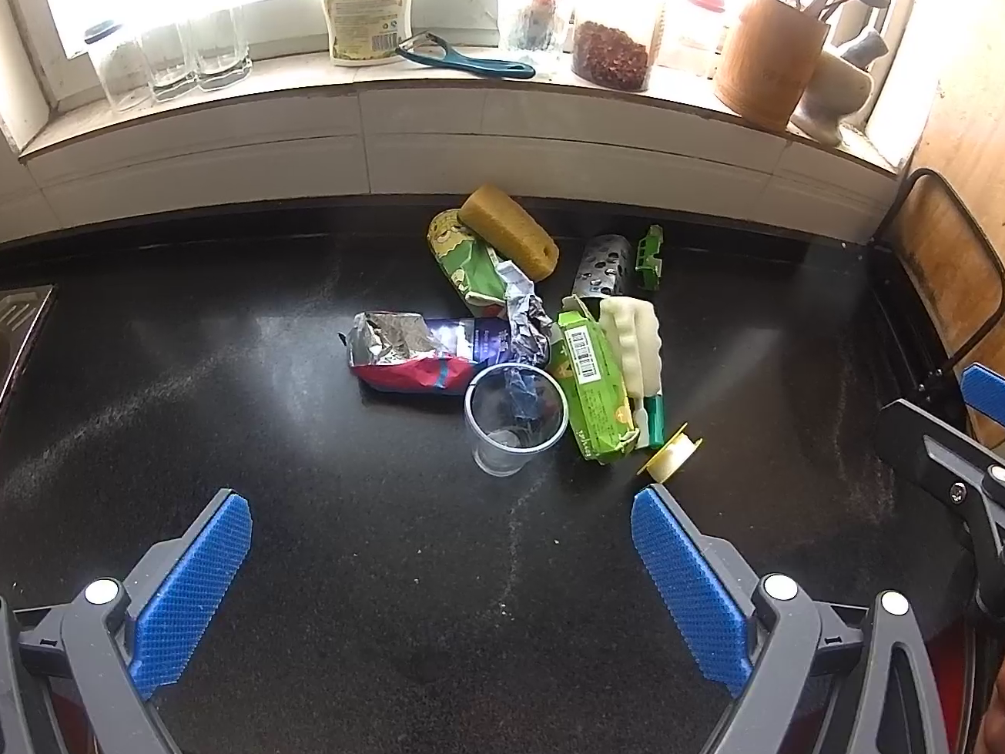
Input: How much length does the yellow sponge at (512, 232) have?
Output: Approximately 10.4 cm
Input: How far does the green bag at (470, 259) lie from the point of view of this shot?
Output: Approximately 40.7 cm
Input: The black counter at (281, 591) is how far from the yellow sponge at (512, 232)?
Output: Approximately 35.2 cm
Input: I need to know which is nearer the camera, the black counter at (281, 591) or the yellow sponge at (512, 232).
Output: The black counter
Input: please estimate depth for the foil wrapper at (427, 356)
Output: Approximately 36.8 cm
